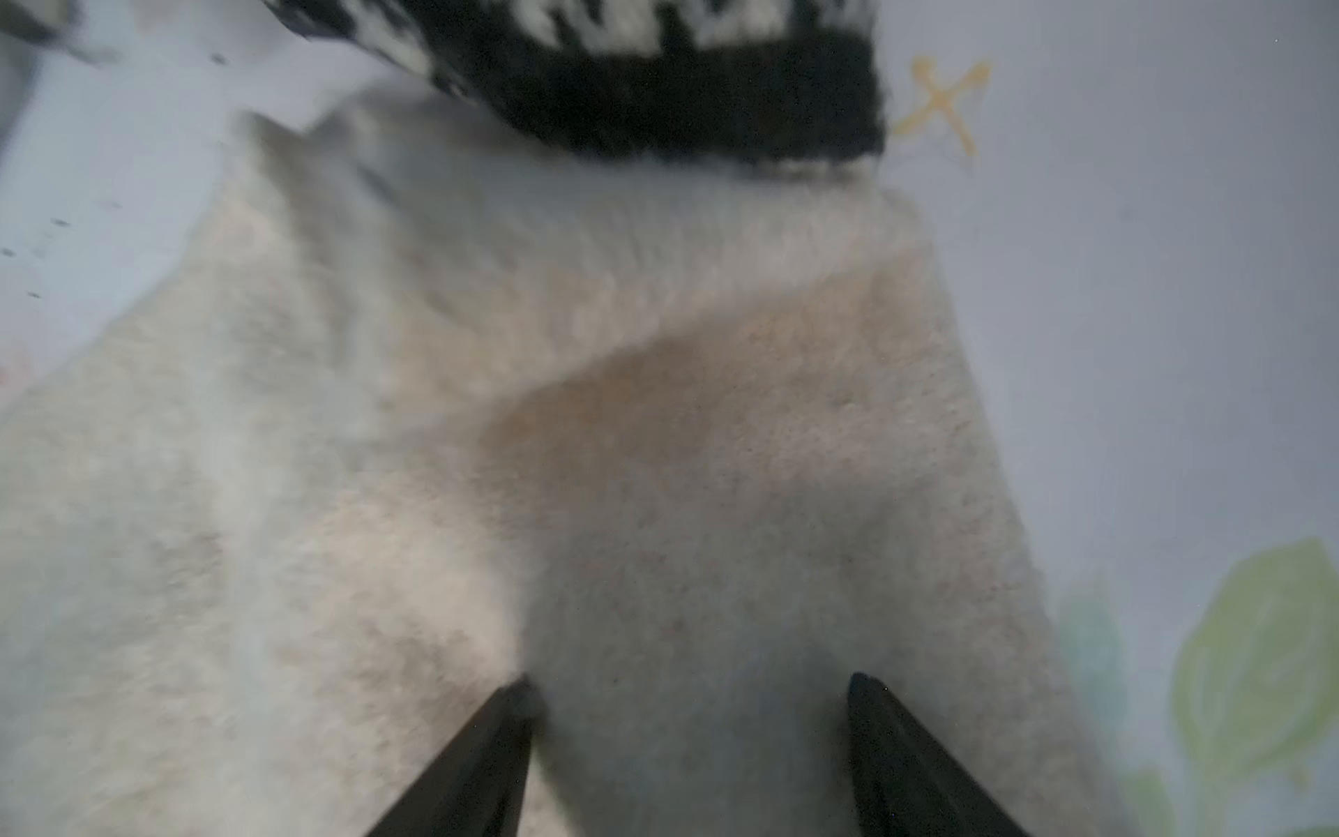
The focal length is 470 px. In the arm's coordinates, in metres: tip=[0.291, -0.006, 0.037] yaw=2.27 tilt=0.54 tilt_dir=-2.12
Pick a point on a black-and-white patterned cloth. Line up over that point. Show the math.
Black-and-white patterned cloth: pixel (651, 73)
Going straight down, the gripper lands at: (694, 643)
Gap right in the image ≈ -0.001 m
Gap up in the image ≈ 0.107 m
Image right, in the arm's axes = (cos(yaw), sin(yaw)) = (cos(2.27), sin(2.27)) = (-0.644, 0.765)
Image up, in the arm's axes = (-sin(yaw), cos(yaw)) = (-0.765, -0.644)
Move = gap right * image right + gap up * image up = -0.001 * (-0.644, 0.765) + 0.107 * (-0.765, -0.644) = (-0.081, -0.070) m
Target = tip + move = (0.291, -0.006) + (-0.081, -0.070) = (0.210, -0.076) m
Length of the move = sqrt((-0.081)^2 + (-0.070)^2) = 0.107 m
Lined up to begin with (within 0.02 m)? 0.107 >= 0.02, so no
